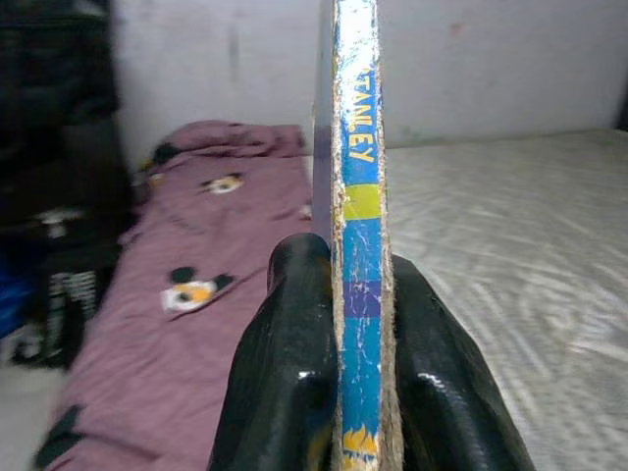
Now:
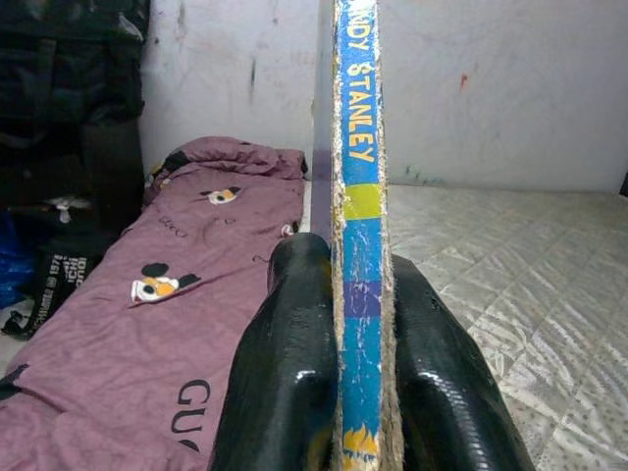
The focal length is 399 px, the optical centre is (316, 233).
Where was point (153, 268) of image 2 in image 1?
[179, 273]
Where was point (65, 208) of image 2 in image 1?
[57, 221]
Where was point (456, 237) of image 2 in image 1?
[476, 194]
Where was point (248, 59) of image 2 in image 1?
[227, 31]
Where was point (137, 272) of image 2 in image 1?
[163, 280]
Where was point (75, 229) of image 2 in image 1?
[70, 242]
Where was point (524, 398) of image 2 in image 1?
[607, 351]
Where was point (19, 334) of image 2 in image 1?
[28, 363]
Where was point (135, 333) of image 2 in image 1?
[187, 349]
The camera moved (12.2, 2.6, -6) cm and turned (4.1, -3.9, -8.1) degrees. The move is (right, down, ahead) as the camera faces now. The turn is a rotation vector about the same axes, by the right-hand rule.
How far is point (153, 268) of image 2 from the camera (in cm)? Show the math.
Same point in image 1: (179, 273)
Lens distortion: small
Corrected for the turn = (179, 273) rotated by (-4.1, 3.9, 8.1) degrees = (202, 283)
Shift in x = 202 - 153 = 49 px
Pixels from centre = 202 - 316 = -114 px
Depth = (focal length * move right - pixels from centre * move ahead) / shift = (399 * 12.2 - (-114) * (-6)) / 49 = (4867.8 - 684) / 49 = 4183.8 / 49 = 85.4 cm
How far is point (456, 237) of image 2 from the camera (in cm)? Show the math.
Same point in image 1: (476, 194)
Lens distortion: small
Corrected for the turn = (476, 194) rotated by (-4.1, 3.9, 8.1) degrees = (510, 247)
Shift in x = 510 - 456 = 54 px
Pixels from centre = 510 - 316 = 194 px
Depth = (focal length * move right - pixels from centre * move ahead) / shift = (399 * 12.2 - 194 * (-6)) / 54 = (4867.8 - (-1164)) / 54 = 6031.8 / 54 = 111.7 cm
